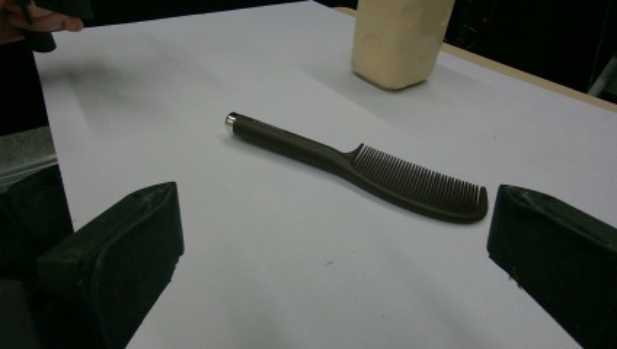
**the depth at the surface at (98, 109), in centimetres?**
About 31.5cm

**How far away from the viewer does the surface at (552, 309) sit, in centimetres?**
About 7.2cm

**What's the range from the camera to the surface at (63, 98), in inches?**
About 13.0in

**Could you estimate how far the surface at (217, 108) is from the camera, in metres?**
About 0.327m

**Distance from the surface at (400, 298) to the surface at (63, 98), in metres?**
About 0.376m

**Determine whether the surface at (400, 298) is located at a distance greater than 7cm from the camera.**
Yes

